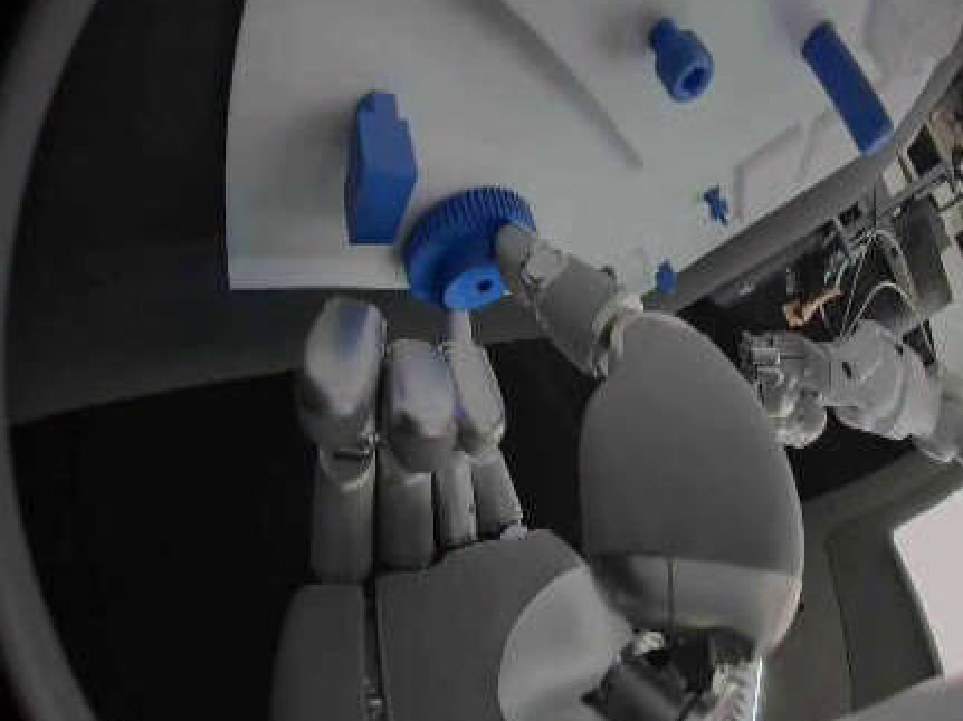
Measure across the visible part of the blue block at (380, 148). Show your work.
Actual size ≈ 3.2 cm
Edges: (380, 92), (380, 244)
Size in the image = 244 − 92 = 152 px
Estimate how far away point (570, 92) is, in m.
0.083
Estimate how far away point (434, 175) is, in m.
0.095
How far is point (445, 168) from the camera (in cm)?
9.4
